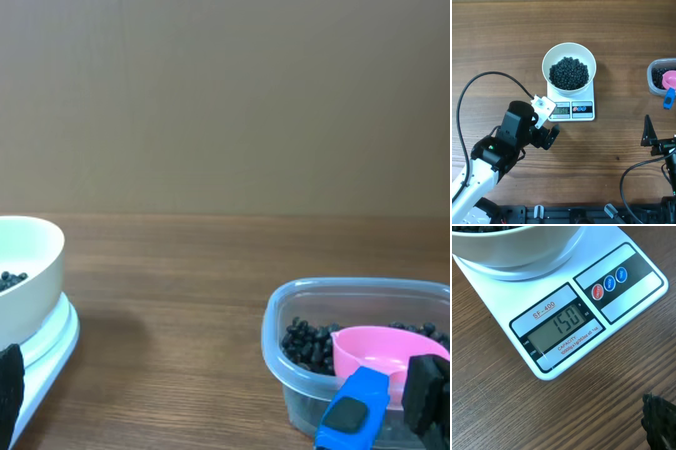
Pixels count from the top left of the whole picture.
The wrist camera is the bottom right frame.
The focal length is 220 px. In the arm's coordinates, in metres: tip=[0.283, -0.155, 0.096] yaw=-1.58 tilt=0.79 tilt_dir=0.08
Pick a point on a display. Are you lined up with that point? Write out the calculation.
Display: pixel (560, 327)
Where the gripper would land if lowered straight down: (554, 404)
Gap right in the picture: about 0.006 m
Gap up in the picture: about 0.065 m
Picture right, in the arm's axes = (cos(yaw), sin(yaw)) = (cos(-1.58), sin(-1.58)) = (-0.009, -1.000)
Picture up, in the arm's axes = (-sin(yaw), cos(yaw)) = (1.000, -0.009)
Move = gap right * picture right + gap up * picture up = 0.006 * (-0.009, -1.000) + 0.065 * (1.000, -0.009) = (0.065, -0.007) m
Target = tip + move = (0.283, -0.155) + (0.065, -0.007) = (0.348, -0.162) m
Distance to move = sqrt(0.065^2 + (-0.007)^2) = 0.065 m
Lined up (within 0.02 m)? 0.065 >= 0.02, so no
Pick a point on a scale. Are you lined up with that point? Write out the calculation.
Scale: pixel (625, 292)
Where the gripper would land if lowered straight down: (554, 404)
Gap right in the picture: about 0.067 m
Gap up in the picture: about 0.098 m
Picture right, in the arm's axes = (cos(yaw), sin(yaw)) = (cos(-1.58), sin(-1.58)) = (-0.009, -1.000)
Picture up, in the arm's axes = (-sin(yaw), cos(yaw)) = (1.000, -0.009)
Move = gap right * picture right + gap up * picture up = 0.067 * (-0.009, -1.000) + 0.098 * (1.000, -0.009) = (0.097, -0.068) m
Target = tip + move = (0.283, -0.155) + (0.097, -0.068) = (0.380, -0.223) m
Distance to move = sqrt(0.097^2 + (-0.068)^2) = 0.118 m
Lined up (within 0.02 m)? 0.118 >= 0.02, so no
